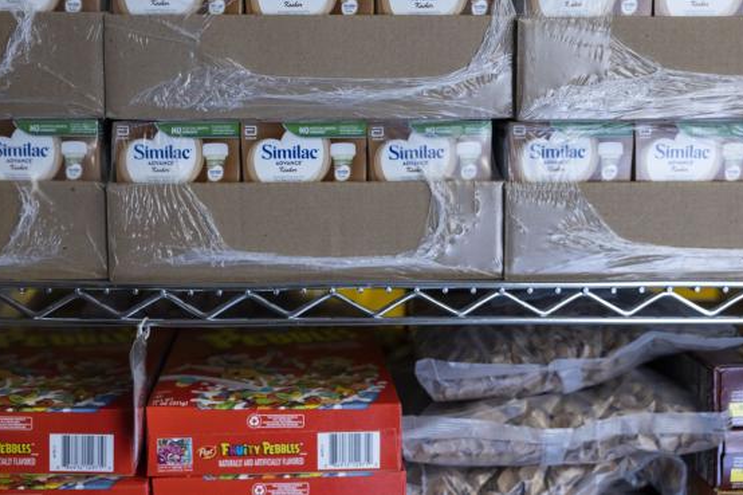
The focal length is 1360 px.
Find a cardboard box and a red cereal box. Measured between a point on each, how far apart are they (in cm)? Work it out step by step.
Cardboard box: at (306, 67), depth ≈ 106.3 cm
Red cereal box: at (274, 404), depth ≈ 109.4 cm
Gap across the image ≈ 26.9 cm
Depth gap = 109.4 − 106.3 = 3.1 cm
Straight-line distance = √(gap across the image² + depth gap²) = √(26.9² + 3.1²) = 27.1 cm
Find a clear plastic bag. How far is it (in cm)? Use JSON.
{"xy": [546, 356], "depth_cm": 114.8}
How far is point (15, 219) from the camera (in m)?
1.066
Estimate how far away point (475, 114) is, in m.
1.069
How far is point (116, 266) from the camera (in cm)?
107.2
